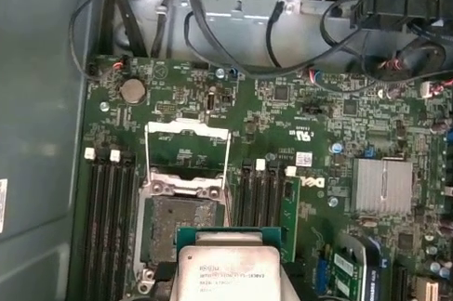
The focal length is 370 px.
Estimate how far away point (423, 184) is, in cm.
30.1
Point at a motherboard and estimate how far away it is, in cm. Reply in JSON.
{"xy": [193, 143], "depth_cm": 30.6}
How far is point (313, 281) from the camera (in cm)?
29.9
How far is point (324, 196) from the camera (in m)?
0.301
